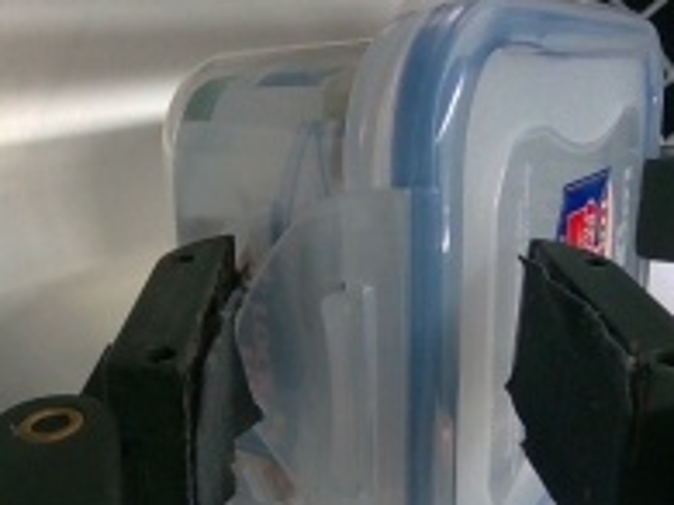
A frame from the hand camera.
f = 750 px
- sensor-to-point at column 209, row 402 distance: 0.082 m
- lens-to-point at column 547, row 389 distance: 0.092 m
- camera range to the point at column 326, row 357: 0.094 m
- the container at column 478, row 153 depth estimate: 0.095 m
